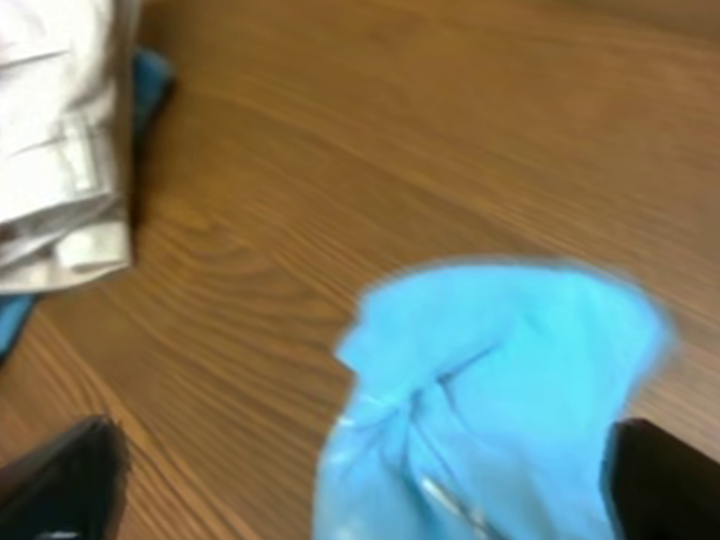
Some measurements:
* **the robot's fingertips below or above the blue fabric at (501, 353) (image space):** below
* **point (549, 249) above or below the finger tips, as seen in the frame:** above
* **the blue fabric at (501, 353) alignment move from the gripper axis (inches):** right by 2.7 / down by 4.6
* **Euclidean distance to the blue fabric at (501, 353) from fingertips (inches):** 9.0
